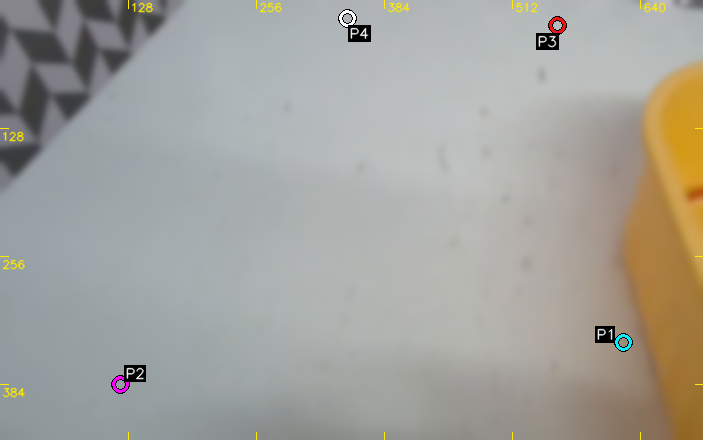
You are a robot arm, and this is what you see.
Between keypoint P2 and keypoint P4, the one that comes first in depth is keypoint P2.
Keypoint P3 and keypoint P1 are 28.2 cm apart.
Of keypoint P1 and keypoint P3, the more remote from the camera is keypoint P3.
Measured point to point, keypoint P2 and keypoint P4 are 30.9 cm apart.
